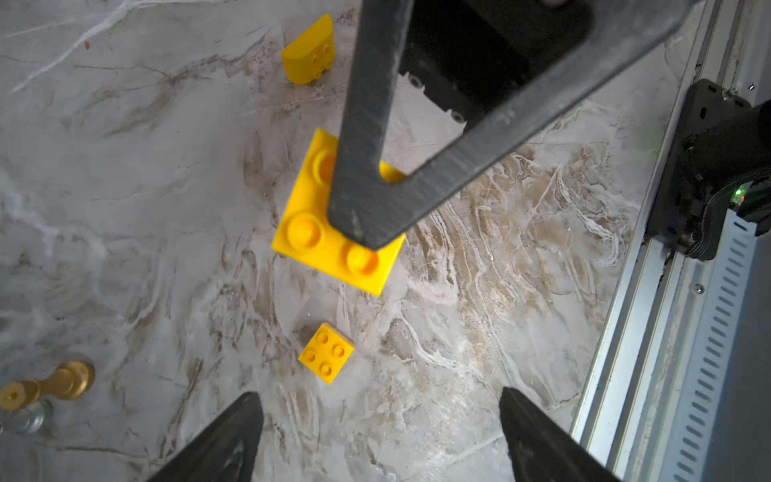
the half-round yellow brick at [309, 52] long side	60 millimetres
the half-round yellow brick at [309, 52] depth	263 millimetres
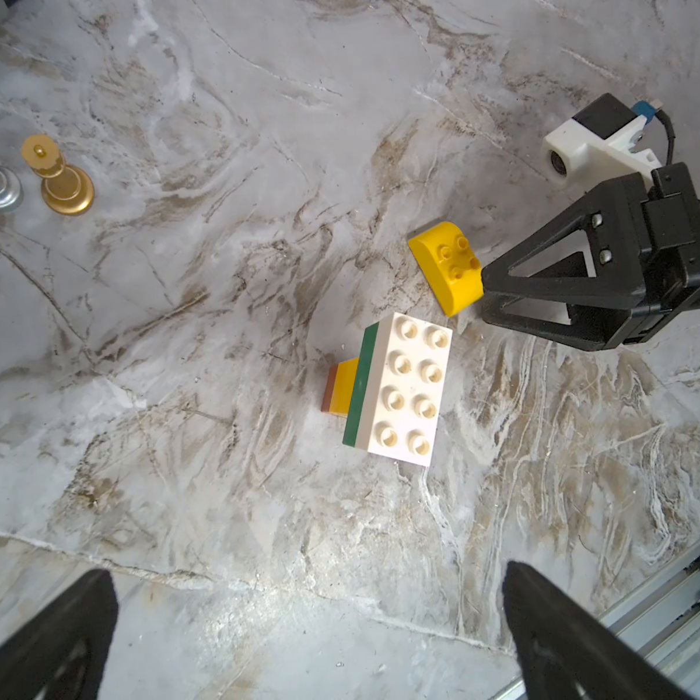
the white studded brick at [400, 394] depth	183 millimetres
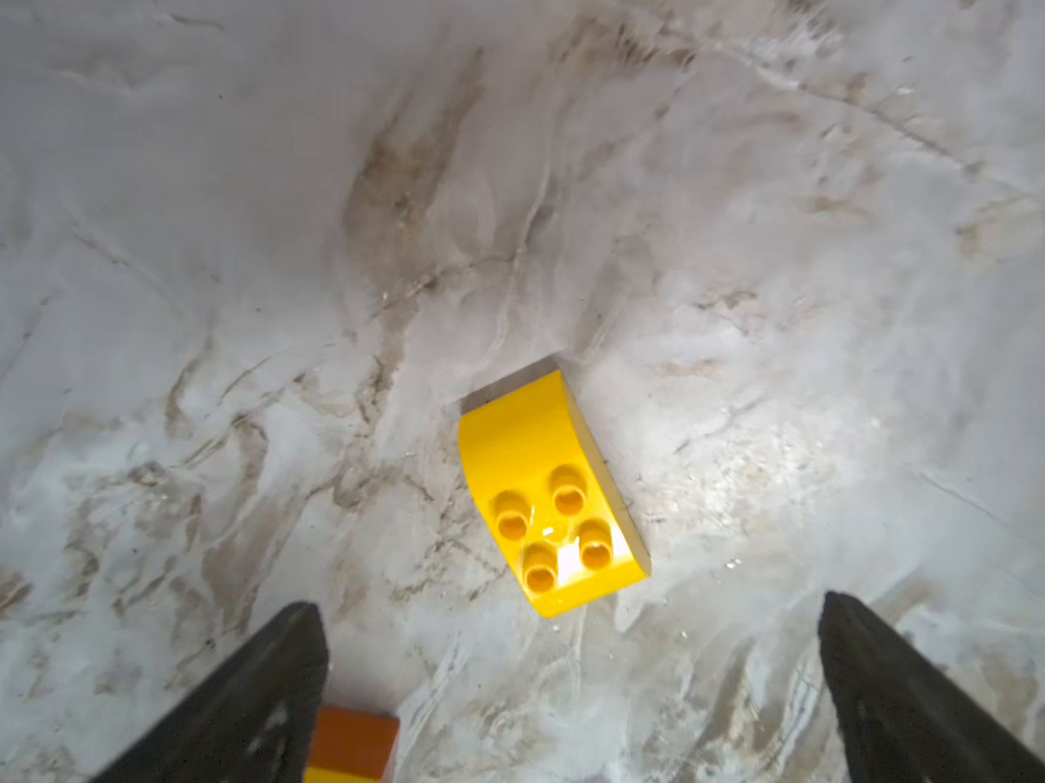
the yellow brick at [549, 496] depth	142 millimetres
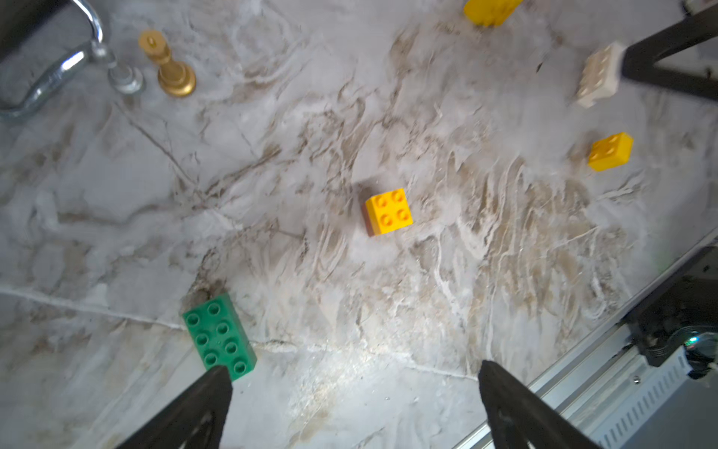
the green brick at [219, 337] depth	201 millimetres
